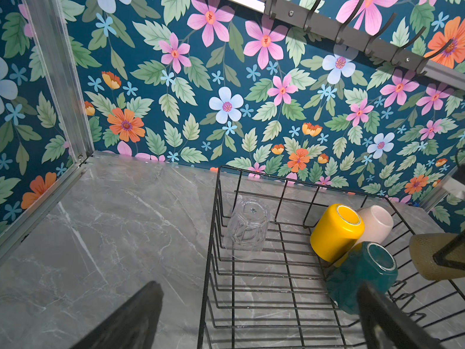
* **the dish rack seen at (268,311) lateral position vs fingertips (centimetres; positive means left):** -1.8
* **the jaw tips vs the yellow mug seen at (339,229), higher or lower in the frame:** lower
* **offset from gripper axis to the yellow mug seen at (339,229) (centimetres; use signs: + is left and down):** -15.6, 16.4
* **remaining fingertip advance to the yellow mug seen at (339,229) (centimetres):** 23.7
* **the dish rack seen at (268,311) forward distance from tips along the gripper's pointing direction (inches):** 6.0
